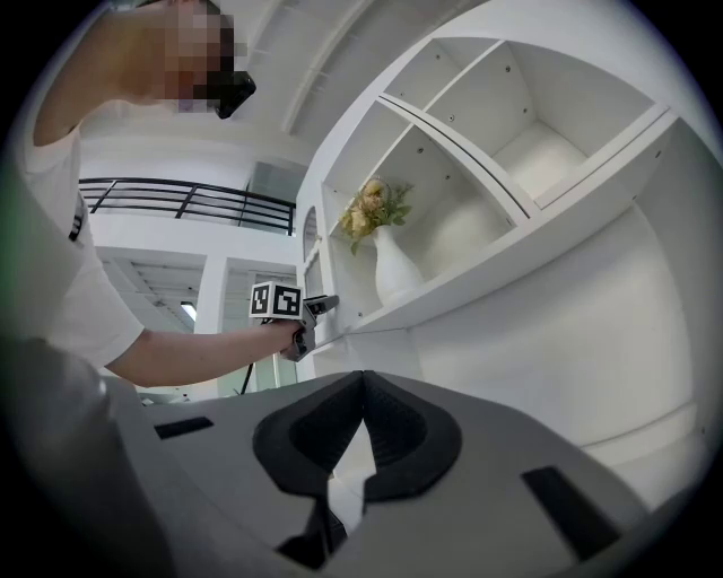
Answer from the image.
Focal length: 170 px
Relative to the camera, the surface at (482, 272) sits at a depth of 21.2 centimeters.
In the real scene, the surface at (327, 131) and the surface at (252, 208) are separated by 294.2 centimeters, point to point.
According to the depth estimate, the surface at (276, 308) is 27.4 centimeters from the camera.
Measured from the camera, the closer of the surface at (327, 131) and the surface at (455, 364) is the surface at (455, 364).
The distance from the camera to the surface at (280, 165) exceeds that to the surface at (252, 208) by 71.0 centimeters.
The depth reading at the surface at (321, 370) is 57.4 centimeters.
